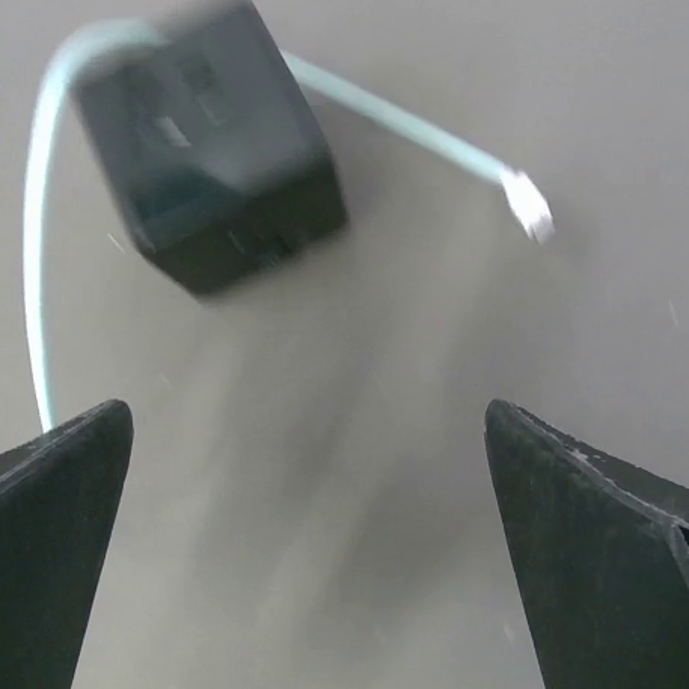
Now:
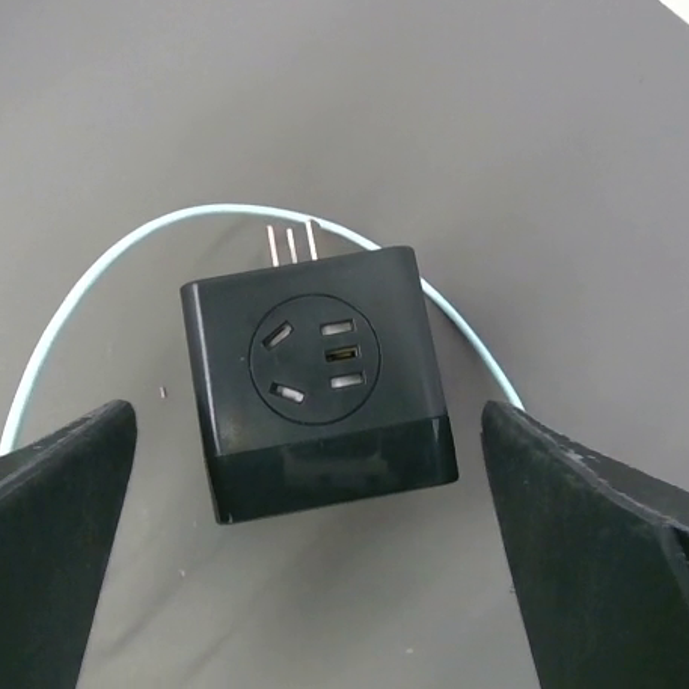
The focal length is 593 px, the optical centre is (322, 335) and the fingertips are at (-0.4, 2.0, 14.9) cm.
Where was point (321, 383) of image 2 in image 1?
[193, 107]
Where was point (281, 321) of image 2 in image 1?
[148, 78]
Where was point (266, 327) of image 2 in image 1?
[138, 87]
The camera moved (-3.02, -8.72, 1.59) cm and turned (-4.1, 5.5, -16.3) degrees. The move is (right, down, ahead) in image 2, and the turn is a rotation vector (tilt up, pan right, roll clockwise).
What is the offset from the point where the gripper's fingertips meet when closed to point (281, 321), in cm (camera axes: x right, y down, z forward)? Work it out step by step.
Same point in image 1: (148, 78)
Lens distortion: small
With the camera's turn undone = (148, 78) rotated by (4.1, -5.5, 16.3) degrees = (169, -32)
Disparity in y = -32 - 321 = -353 px
Pixels from centre = -32 - 335 = -367 px
Depth = (focal length * move down - pixels from centre * move ahead) / disparity = (593 * (-8.72) - (-367) * 1.59) / (-353) = (-5170.96 - (-583.53)) / (-353) = -4587.43 / (-353) = 13.0 cm
Right of the camera = (x - centre x) * depth / focal length = (281 - 322) * 13.0 / 593 = -0.9 cm
Down from the camera = (y - centre y) * depth / focal length = (321 - 335) * 13.0 / 593 = -0.3 cm
From the fingertips = (right, down, depth) - fingertips = (-0.9, -0.3, 13.0) - (-0.4, 2.0, 14.9) = (-0.5, -2.3, -1.9) cm
Would closing now pinch that exact spot? no
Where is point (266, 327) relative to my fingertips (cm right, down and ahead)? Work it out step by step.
Same point in image 1: (138, 87)
Lens distortion: small
With the camera's turn undone = (138, 87) rotated by (4.1, -5.5, 16.3) degrees = (156, -26)
Disparity in y = -26 - 327 = -353 px
Pixels from centre = -26 - 335 = -361 px
Depth = (focal length * move down - pixels from centre * move ahead) / disparity = (593 * (-8.72) - (-361) * 1.59) / (-353) = (-5170.96 - (-573.99)) / (-353) = -4596.97 / (-353) = 13.0 cm
Right of the camera = (x - centre x) * depth / focal length = (266 - 322) * 13.0 / 593 = -1.2 cm
Down from the camera = (y - centre y) * depth / focal length = (327 - 335) * 13.0 / 593 = -0.2 cm
From the fingertips = (right, down, depth) - fingertips = (-1.2, -0.2, 13.0) - (-0.4, 2.0, 14.9) = (-0.8, -2.2, -1.9) cm
Would closing now pinch that exact spot? no
